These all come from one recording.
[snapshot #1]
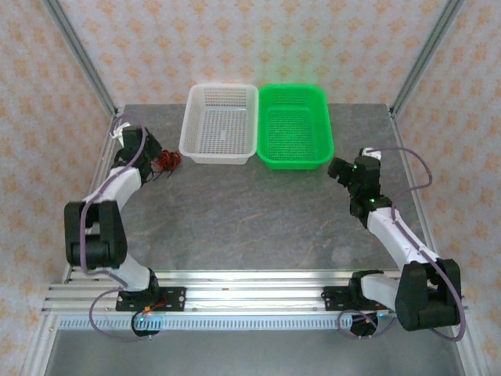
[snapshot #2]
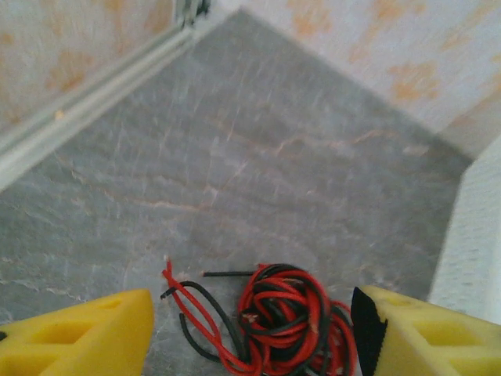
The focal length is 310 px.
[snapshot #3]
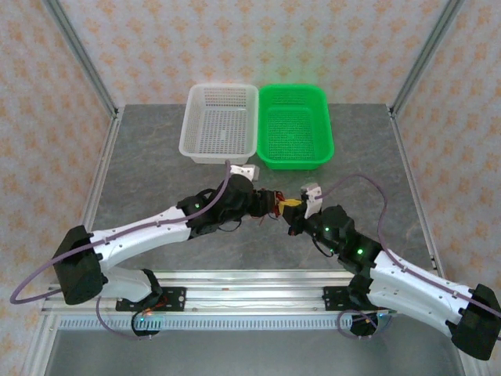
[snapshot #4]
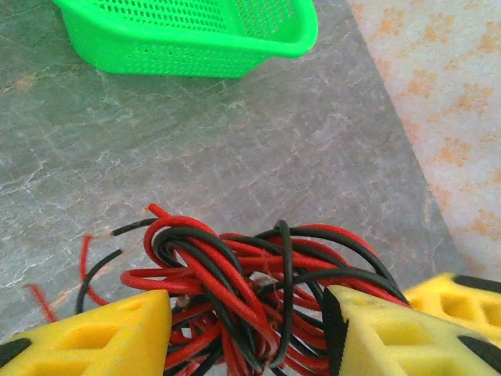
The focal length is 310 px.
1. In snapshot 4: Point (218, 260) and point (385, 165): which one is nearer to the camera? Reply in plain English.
Looks like point (218, 260).
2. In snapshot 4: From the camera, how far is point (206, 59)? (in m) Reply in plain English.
0.292 metres, roughly.
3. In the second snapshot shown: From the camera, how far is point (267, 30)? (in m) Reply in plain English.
Maybe 0.381 metres.
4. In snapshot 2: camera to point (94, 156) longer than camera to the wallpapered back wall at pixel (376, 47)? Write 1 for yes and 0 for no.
0
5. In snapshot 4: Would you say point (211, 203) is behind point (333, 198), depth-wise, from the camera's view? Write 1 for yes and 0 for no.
0
